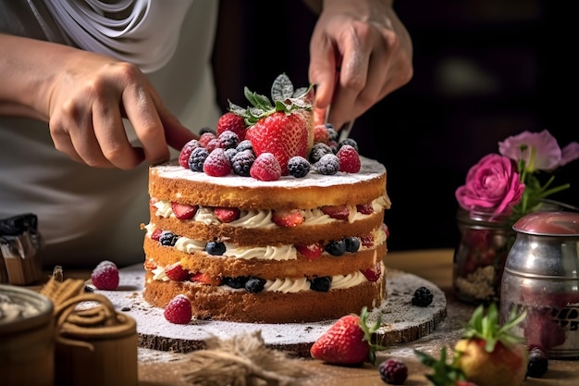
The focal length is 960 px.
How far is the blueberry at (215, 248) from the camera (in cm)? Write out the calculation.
Endpoints: (205, 248), (226, 248)
Real span ≈ 5.1 cm
Apparent span = 226 − 205 = 21 px
Depth = focal length × real span / apparent span = 960 × 5.1 / 21 = 233.1 cm
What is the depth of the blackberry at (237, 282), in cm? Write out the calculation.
Endpoints: (223, 282), (247, 280)
Real span ≈ 5.9 cm
Apparent span = √((247 − 223)² + (282 − 280)²) = 24 px
Depth = focal length × real span / apparent span = 960 × 5.9 / 24 = 236.0 cm
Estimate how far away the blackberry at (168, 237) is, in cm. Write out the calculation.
Endpoints: (158, 239), (178, 239)
Real span ≈ 4.8 cm
Apparent span = 178 − 158 = 20 px
Depth = focal length × real span / apparent span = 960 × 4.8 / 20 = 230.4 cm
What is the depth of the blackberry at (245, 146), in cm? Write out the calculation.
Endpoints: (235, 148), (252, 148)
Real span ≈ 4.3 cm
Apparent span = 252 − 235 = 17 px
Depth = focal length × real span / apparent span = 960 × 4.3 / 17 = 242.8 cm
